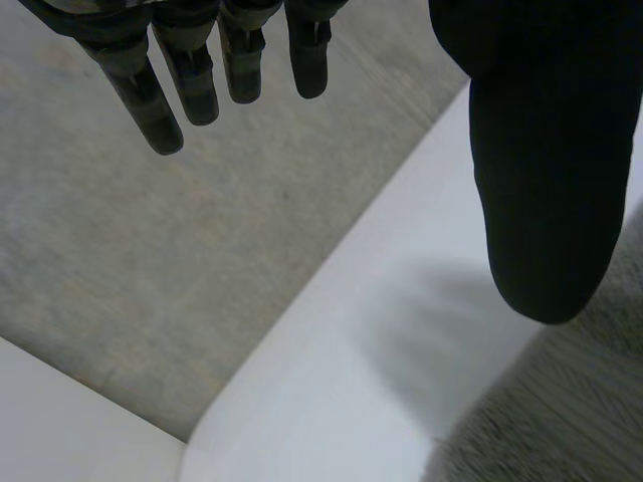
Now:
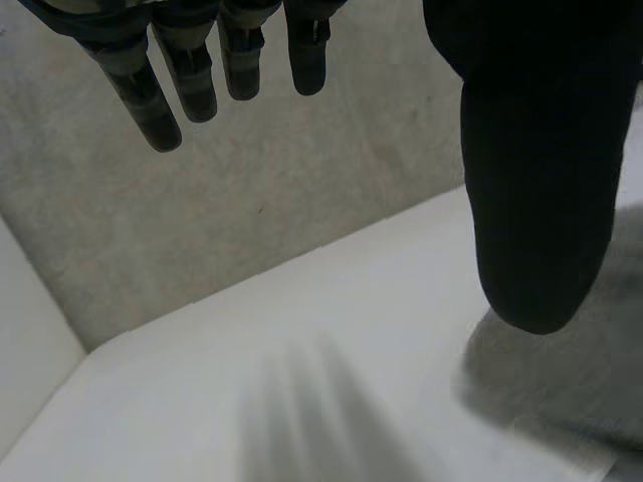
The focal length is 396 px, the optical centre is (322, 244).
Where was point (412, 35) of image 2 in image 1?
out of view
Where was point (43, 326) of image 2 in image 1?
[125, 439]
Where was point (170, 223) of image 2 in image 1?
[197, 263]
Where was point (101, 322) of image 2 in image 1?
[183, 401]
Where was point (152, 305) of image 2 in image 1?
[225, 358]
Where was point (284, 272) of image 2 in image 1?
[348, 252]
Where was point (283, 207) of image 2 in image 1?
[308, 182]
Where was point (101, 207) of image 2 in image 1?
[117, 283]
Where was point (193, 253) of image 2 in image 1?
[238, 282]
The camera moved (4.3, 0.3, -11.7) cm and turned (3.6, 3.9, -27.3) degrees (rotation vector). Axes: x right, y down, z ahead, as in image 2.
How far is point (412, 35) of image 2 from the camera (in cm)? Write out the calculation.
Match in image 1: out of view, so can't triangulate
Depth ≈ 64.9 cm
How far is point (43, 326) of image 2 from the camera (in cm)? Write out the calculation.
Match in image 1: (125, 439)
Lens distortion: small
With the camera's turn undone = (125, 439) rotated by (-3.6, -3.9, 27.3) degrees = (6, 351)
Disparity in x = 6 − 43 = -37 px
Pixels from centre = 6 − 322 = -316 px
Depth = (focal length × move right − pixels from centre × move ahead) ÷ disparity = (396 × 4.3 − (-316) × (-11.7)) ÷ (-37) = (1702.8 − 3697.2) ÷ (-37) = -1994.4 ÷ (-37) = 53.9 cm
